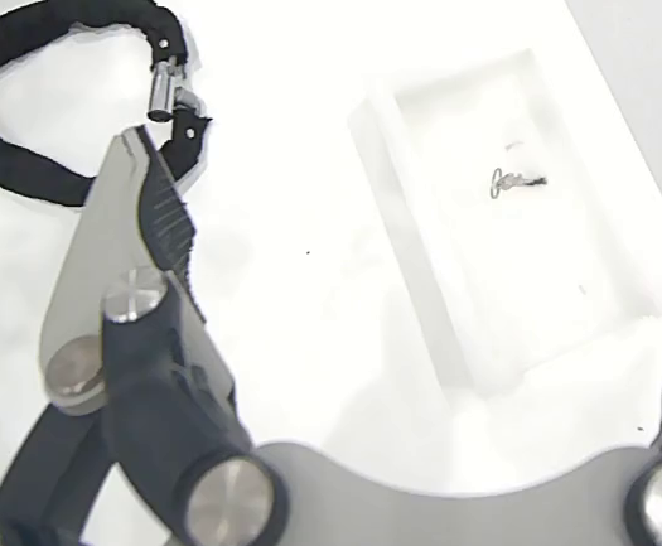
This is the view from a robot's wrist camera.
**Question:** Work out how far pixel (370, 129) is from the camera's viewpoint.
[A] 1117 mm
[B] 509 mm
**Answer:** [B]

**Question:** From the viewpoint of this shot, is pixel (518, 151) under 770 mm away?
[A] No
[B] Yes
**Answer:** [B]

**Question:** Tell me which of pixel (331, 4) and pixel (267, 468) sits nearer to the lens.
[A] pixel (331, 4)
[B] pixel (267, 468)
**Answer:** [B]

